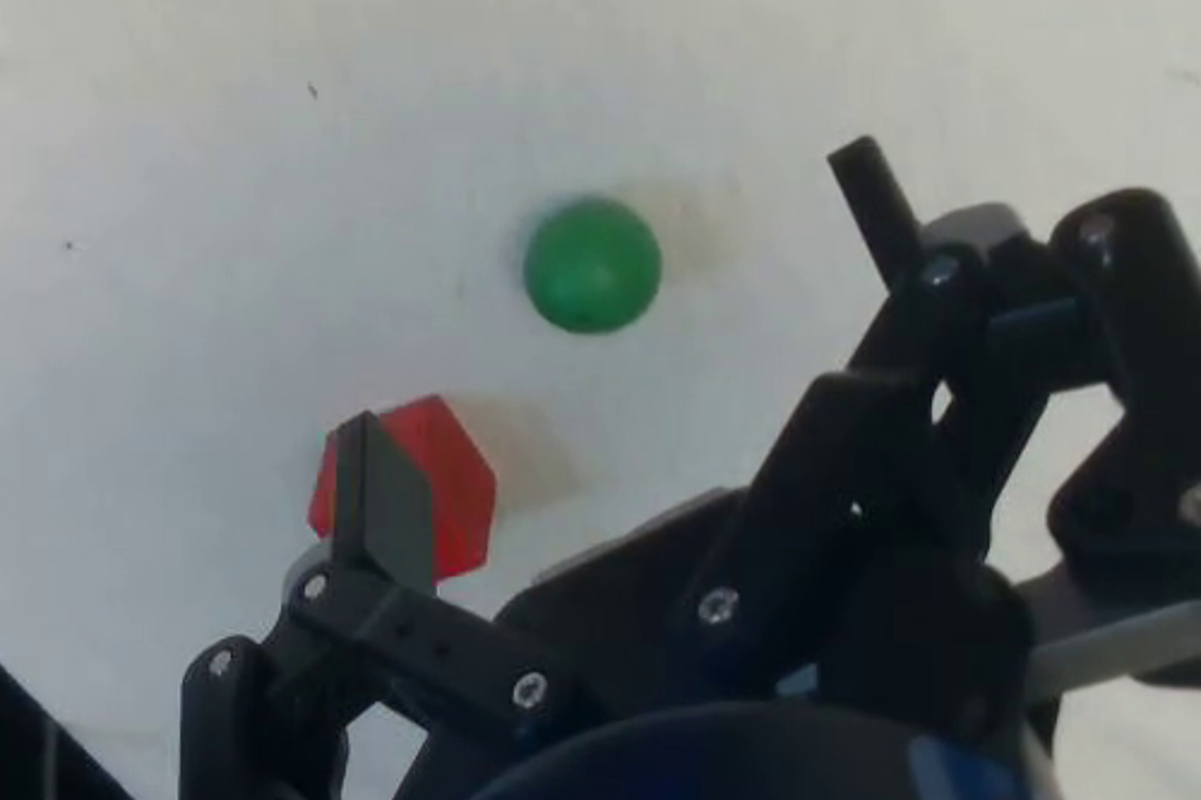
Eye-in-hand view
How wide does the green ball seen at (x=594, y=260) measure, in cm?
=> It's about 4.3 centimeters across.
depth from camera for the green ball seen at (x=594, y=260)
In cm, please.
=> Estimated at 45.2 centimeters.
